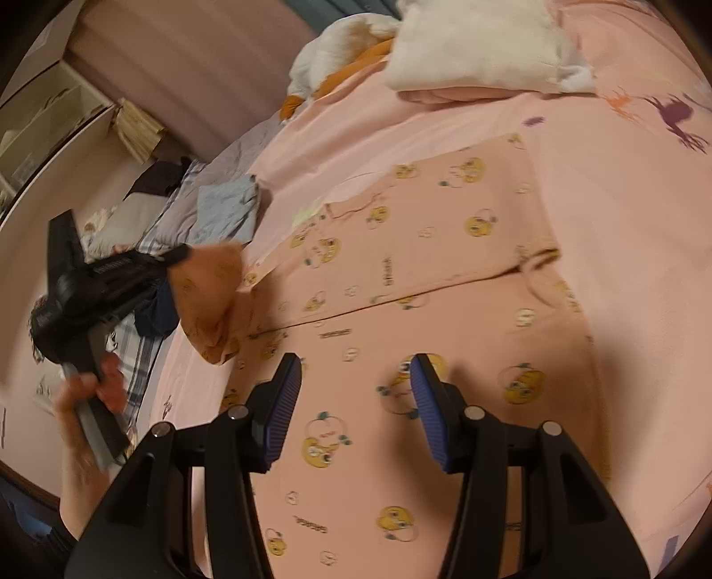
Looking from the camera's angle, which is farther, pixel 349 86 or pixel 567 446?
pixel 349 86

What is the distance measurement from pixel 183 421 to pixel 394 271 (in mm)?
426

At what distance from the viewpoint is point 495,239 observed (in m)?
0.178

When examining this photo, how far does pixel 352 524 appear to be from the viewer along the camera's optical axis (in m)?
0.131

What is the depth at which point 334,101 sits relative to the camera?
44.4cm

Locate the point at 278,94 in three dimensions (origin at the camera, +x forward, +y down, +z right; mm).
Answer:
(1045, -965, -387)

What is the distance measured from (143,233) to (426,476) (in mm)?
1365

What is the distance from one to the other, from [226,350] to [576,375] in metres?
0.372

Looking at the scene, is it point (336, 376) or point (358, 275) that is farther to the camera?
point (358, 275)

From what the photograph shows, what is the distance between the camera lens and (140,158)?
3.817 feet

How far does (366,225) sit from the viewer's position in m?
0.290

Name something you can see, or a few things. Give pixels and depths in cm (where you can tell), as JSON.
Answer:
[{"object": "bed", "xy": [601, 187]}, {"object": "grey garment", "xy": [229, 209], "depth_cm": 57.5}]

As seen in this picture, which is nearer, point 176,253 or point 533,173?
point 533,173

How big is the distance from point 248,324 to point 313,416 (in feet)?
0.616

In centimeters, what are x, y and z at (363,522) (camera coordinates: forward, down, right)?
(12.8, 14.8, 0.4)

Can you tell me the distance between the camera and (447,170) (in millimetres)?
251

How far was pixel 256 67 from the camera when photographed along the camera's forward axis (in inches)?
35.74

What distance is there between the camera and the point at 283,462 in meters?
0.192
